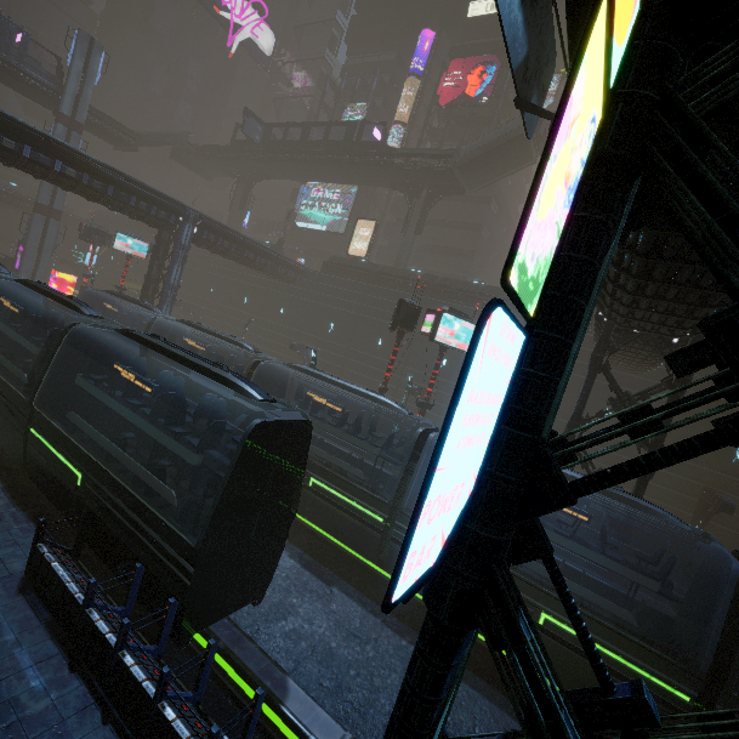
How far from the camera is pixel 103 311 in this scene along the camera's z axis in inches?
1036

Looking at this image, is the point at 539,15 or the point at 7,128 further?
the point at 7,128

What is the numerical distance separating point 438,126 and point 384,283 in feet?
82.8

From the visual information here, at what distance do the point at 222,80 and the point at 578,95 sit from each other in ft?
323

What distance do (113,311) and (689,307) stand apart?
90.9 ft

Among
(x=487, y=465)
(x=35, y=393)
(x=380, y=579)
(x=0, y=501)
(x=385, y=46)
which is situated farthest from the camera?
(x=385, y=46)

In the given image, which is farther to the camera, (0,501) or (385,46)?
(385,46)

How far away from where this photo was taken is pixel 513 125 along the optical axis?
31.1m

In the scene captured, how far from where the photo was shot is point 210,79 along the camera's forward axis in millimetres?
75379

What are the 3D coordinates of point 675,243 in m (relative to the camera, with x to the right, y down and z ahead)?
(5.20, -2.15, 6.61)

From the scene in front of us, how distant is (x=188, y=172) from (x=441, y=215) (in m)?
58.6

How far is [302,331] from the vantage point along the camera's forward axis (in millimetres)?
38371

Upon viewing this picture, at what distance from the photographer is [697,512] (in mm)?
21998

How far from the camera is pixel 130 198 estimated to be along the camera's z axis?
2448 centimetres

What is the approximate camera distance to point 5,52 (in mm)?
34807

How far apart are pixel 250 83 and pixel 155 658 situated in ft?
281

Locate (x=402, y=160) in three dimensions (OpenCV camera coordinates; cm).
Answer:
(298, -1901, 3547)

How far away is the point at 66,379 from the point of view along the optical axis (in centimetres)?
1166

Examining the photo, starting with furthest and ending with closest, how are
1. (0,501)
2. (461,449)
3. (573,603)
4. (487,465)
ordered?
(0,501) → (573,603) → (487,465) → (461,449)

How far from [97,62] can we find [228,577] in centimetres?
5289

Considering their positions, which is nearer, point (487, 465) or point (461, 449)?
point (461, 449)

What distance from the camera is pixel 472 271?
140 feet

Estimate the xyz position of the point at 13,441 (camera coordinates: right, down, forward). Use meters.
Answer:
(-11.01, 2.22, 12.03)
